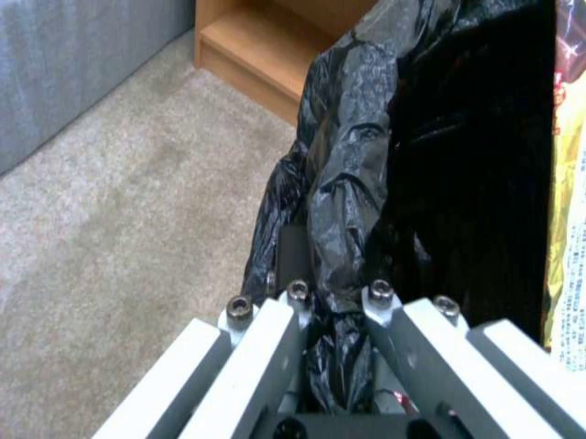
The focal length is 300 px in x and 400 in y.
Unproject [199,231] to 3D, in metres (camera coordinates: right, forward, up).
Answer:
(-0.147, 0.476, -0.017)

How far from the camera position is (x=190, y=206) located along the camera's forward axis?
494mm

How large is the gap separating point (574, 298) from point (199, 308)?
15.28 inches

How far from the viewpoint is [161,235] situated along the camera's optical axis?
1.485ft

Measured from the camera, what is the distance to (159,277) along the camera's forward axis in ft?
1.379

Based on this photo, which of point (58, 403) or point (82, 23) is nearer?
point (58, 403)

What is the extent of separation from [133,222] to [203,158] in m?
0.156

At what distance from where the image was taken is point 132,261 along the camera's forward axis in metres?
0.420

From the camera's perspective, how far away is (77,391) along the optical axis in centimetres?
32.9

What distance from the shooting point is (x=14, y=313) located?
0.348m

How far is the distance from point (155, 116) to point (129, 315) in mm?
309

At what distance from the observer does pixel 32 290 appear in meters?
0.364

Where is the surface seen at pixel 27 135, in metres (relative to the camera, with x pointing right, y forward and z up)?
(-0.385, 0.429, 0.090)

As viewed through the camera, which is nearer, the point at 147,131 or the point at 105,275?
the point at 105,275

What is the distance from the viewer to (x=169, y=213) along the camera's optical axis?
0.476m

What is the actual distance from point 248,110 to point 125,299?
396 mm

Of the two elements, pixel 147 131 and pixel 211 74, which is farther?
pixel 211 74

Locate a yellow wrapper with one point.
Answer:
[568,201]
